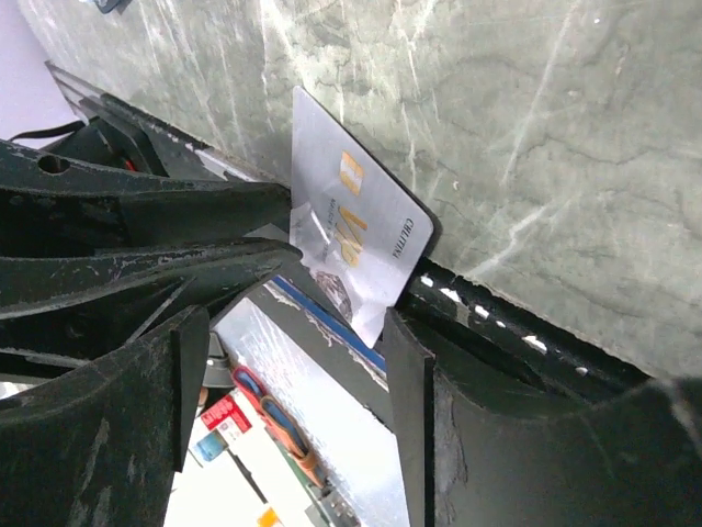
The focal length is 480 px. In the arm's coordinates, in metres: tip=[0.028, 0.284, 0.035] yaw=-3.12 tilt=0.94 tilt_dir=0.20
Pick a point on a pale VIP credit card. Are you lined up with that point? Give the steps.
Pale VIP credit card: at (362, 227)
Going straight down, the gripper lands at: (356, 280)
Offset right in the image ≈ -0.002 m
Offset up in the image ≈ 0.025 m
Image right, in the arm's axes = (cos(yaw), sin(yaw)) = (cos(-3.12), sin(-3.12)) = (-1.000, -0.022)
Image up, in the arm's axes = (-sin(yaw), cos(yaw)) = (0.022, -1.000)
Move = offset right × image right + offset up × image up = -0.002 × (-1.000, -0.022) + 0.025 × (0.022, -1.000) = (0.003, -0.025) m
Target = tip + move = (0.028, 0.284) + (0.003, -0.025) = (0.031, 0.259) m
Distance to move = √(0.003² + (-0.025)²) = 0.025 m
Lined up (within 0.02 m)? 0.025 ≥ 0.02, so no
